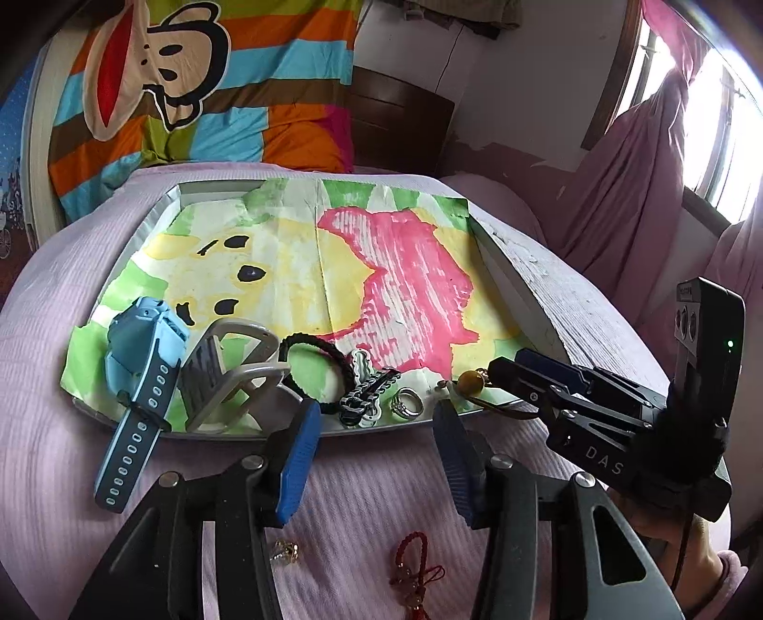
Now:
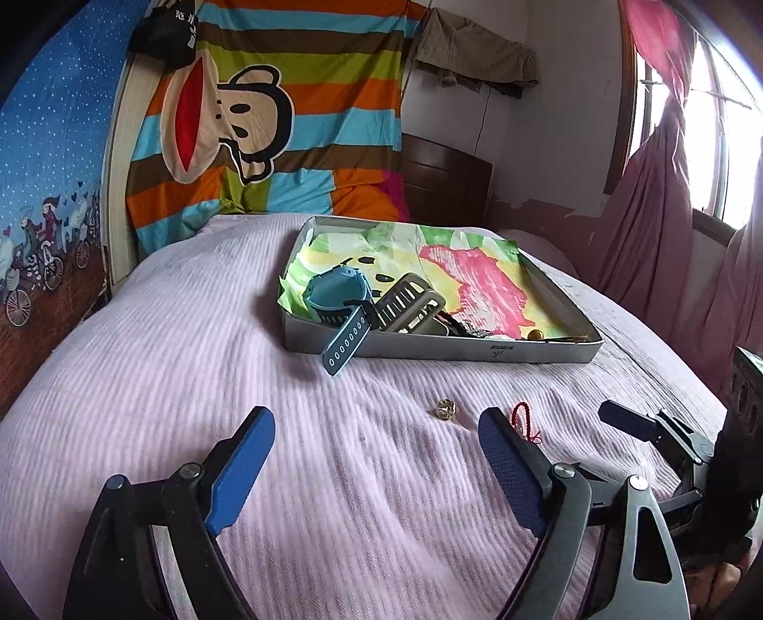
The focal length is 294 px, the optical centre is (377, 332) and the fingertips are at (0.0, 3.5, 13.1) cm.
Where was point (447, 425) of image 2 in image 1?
[287, 575]
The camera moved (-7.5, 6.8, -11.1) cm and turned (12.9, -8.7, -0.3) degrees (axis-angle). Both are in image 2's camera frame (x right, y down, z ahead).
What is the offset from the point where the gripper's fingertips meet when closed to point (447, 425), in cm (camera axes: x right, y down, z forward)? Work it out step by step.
Same point in image 1: (287, 575)
Lens distortion: too large to triangulate
Depth by eye ≈ 18.1 cm
Right of the camera ≈ 4.6 cm
Down from the camera ≈ 6.0 cm
Offset = (right, down, depth) - fingertips = (4.6, 6.0, 18.1) - (0.0, 3.5, 13.1) = (4.6, 2.5, 5.0) cm
Between the fingers? no
